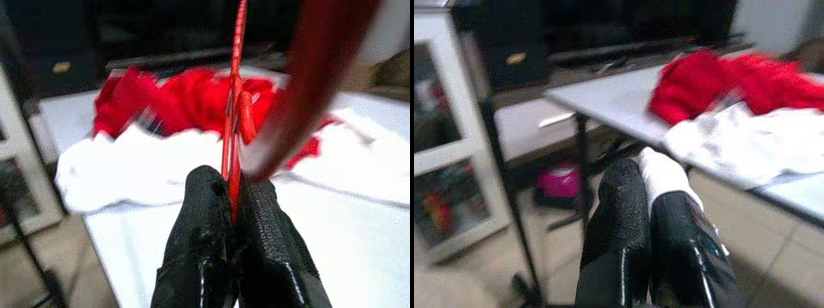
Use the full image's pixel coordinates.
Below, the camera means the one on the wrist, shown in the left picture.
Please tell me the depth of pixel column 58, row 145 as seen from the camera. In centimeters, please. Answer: Its depth is about 42.8 centimeters.
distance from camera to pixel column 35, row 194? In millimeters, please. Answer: About 1052 millimeters from the camera.
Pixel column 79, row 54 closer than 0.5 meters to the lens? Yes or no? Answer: No.
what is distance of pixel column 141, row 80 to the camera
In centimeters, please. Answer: Approximately 40.4 centimeters.
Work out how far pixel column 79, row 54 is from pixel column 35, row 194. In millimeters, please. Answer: The distance is about 588 millimeters.
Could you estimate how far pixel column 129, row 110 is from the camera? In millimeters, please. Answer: I'd say 403 millimeters.
